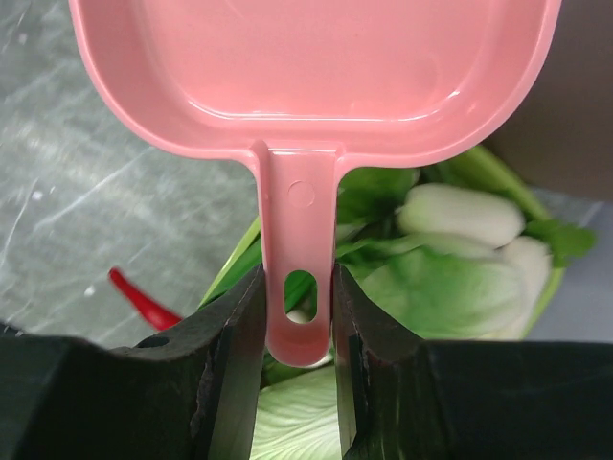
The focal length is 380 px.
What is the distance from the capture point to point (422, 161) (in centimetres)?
11.5

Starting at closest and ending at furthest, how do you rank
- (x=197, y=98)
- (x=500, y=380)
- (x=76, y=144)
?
(x=500, y=380) < (x=197, y=98) < (x=76, y=144)

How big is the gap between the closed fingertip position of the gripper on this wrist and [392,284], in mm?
116

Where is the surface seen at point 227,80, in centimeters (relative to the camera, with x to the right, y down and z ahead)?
(-3.1, -5.3, 13.4)

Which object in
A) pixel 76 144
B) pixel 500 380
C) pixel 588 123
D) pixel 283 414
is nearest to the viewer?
pixel 500 380

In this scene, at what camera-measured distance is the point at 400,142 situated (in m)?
0.12

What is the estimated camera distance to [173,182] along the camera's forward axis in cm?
37.8

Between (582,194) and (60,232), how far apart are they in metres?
0.47

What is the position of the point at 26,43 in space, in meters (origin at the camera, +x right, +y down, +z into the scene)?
(-0.261, -0.168, 0.340)

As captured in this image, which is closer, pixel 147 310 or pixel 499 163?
pixel 147 310

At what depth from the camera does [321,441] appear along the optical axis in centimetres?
28.6

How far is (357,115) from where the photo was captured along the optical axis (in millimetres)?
135

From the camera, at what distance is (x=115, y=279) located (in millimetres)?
284

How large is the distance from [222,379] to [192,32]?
0.11 meters

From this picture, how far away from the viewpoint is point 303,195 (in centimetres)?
12.5

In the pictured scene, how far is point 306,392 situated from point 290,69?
0.26 m

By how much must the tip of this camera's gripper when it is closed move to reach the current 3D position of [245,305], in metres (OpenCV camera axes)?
(-0.013, 0.002, -0.048)

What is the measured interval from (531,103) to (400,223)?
134mm

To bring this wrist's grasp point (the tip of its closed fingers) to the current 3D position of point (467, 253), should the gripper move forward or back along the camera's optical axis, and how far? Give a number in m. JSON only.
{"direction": "forward", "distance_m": 0.140}

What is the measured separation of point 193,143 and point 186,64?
34 mm

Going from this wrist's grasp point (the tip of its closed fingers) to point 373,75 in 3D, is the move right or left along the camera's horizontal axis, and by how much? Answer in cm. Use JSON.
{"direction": "right", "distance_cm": 2.5}

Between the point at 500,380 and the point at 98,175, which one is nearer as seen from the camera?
the point at 500,380

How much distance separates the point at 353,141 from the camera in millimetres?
127

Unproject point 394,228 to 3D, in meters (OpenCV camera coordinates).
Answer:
(0.073, 0.000, 0.341)

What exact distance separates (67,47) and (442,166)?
0.37 meters

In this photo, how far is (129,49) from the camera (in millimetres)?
125

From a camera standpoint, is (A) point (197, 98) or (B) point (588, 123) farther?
(B) point (588, 123)
